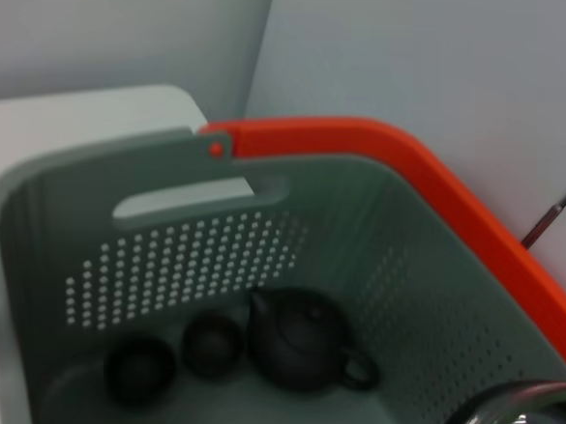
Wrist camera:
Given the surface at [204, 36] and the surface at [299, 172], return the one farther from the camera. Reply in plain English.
The surface at [204, 36] sits farther back.
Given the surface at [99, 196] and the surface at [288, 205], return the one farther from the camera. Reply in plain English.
The surface at [288, 205] sits farther back.
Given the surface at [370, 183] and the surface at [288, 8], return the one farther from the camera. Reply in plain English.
The surface at [288, 8] sits farther back.
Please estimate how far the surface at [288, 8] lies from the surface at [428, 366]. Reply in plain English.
Approximately 36.5 cm.
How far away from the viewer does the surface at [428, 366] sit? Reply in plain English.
39.6 cm.
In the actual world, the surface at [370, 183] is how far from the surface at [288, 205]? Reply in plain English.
Roughly 5.7 cm.
